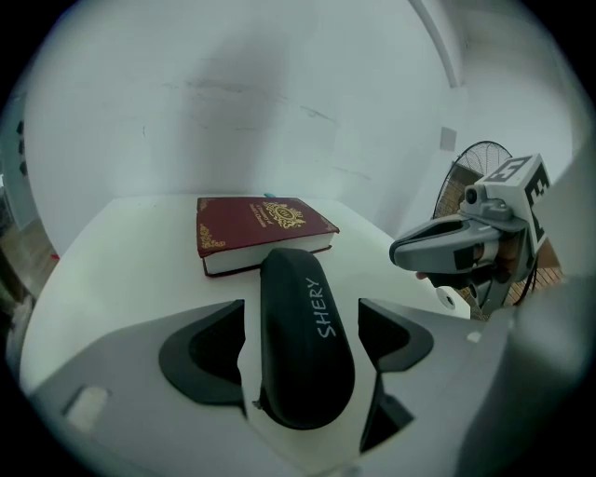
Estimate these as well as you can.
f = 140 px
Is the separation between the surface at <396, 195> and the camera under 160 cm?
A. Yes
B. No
A
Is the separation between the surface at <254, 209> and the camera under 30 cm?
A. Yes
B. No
A
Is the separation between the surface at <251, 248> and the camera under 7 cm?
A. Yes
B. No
B
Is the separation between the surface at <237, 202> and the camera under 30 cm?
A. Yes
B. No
A
